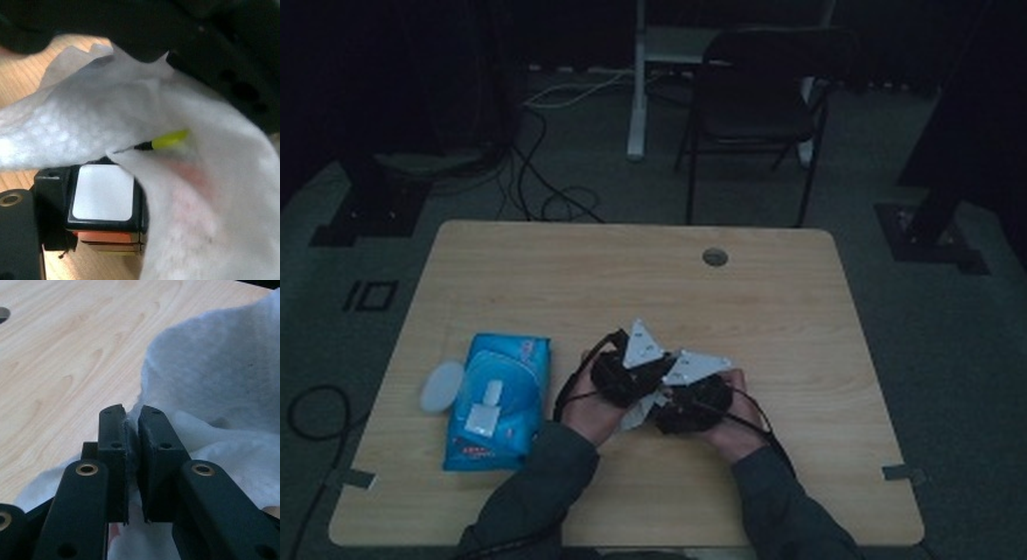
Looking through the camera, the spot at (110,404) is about 24.0 cm away.
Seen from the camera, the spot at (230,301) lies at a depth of 34.9 cm.
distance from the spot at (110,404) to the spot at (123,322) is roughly 12.9 cm
